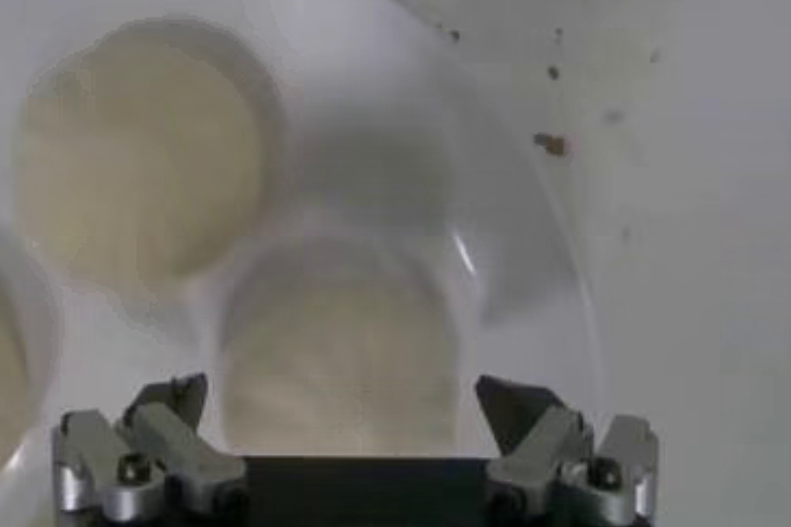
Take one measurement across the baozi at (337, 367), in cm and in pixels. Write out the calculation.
True size ≈ 8.3 cm
Edge pixels: (226, 367), (454, 367)
Apparent size = 454 - 226 = 228 px
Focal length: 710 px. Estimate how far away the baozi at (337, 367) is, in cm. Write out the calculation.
Distance = focal length × true size / apparent size = 710 × 8.3 / 228 = 25.8 cm
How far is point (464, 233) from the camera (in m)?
0.261
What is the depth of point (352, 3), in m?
0.248
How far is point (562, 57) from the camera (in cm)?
28.7
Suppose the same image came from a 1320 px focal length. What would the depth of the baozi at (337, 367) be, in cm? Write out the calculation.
Distance = focal length × true size / apparent size = 1320 × 8.3 / 228 = 48.1 cm
